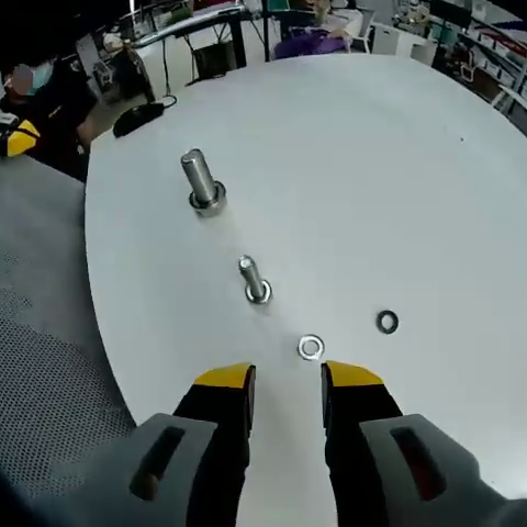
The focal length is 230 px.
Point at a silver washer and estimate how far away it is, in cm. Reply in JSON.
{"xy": [312, 348], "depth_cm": 16.2}
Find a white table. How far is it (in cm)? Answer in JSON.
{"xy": [439, 177], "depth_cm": 23.6}
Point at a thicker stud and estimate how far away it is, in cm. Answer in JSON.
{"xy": [202, 181], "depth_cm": 18.3}
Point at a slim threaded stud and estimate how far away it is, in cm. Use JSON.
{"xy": [254, 278], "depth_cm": 14.3}
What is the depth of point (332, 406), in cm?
7.2
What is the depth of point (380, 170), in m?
0.238
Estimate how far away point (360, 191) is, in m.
0.224
